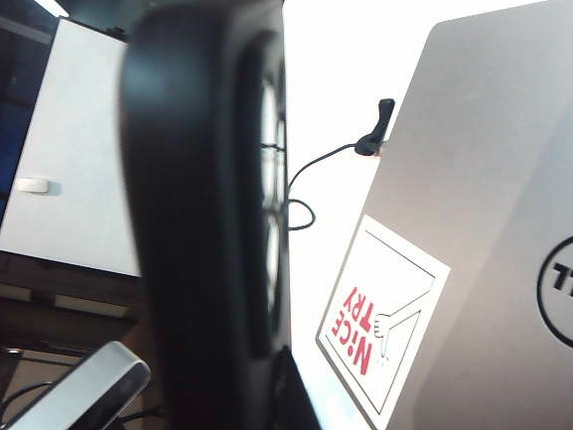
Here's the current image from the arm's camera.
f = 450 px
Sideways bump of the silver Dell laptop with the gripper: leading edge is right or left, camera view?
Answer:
right
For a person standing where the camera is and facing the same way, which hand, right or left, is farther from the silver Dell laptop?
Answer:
left
